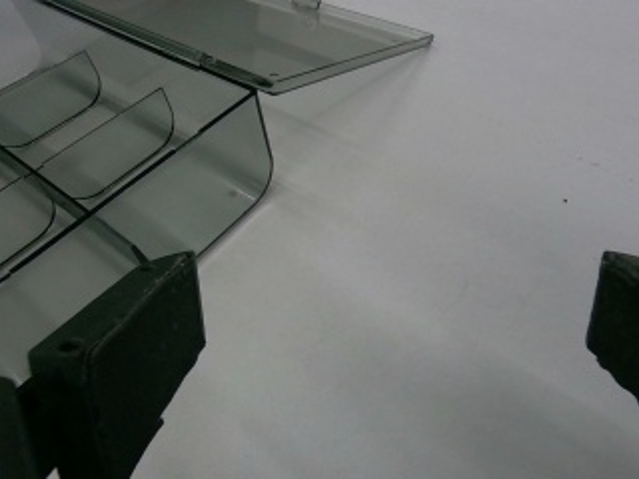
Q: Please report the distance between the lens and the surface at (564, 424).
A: The depth is 4.3 inches.
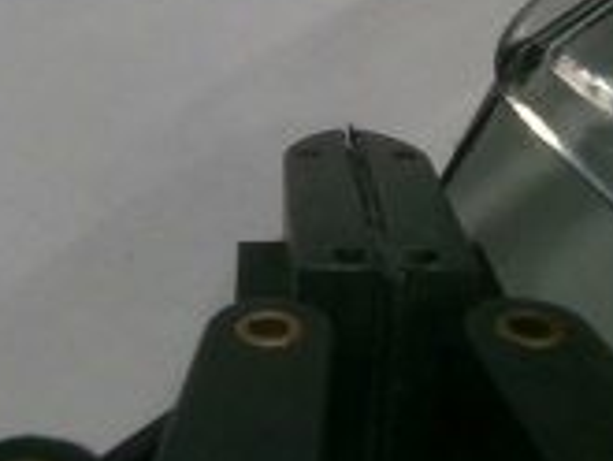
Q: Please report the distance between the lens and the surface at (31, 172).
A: The depth is 4.4 inches.
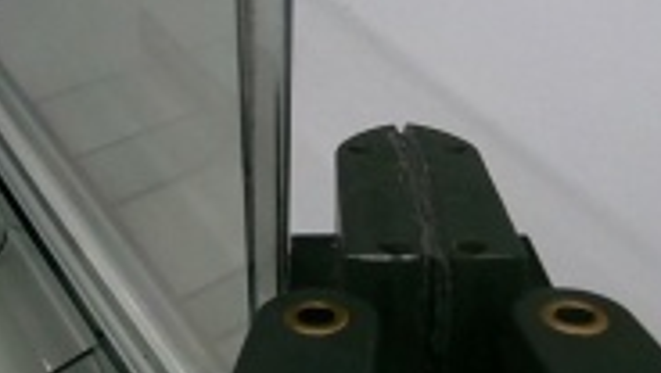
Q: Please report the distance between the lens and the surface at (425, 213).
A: The depth is 3.4 inches.
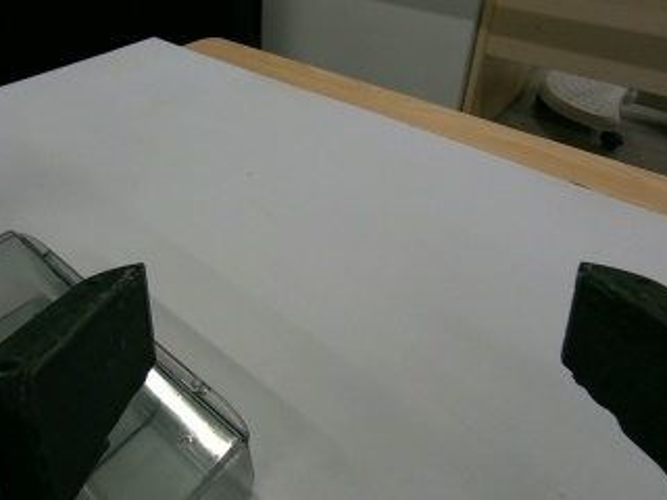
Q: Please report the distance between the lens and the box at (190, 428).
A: The depth is 8.1 inches.
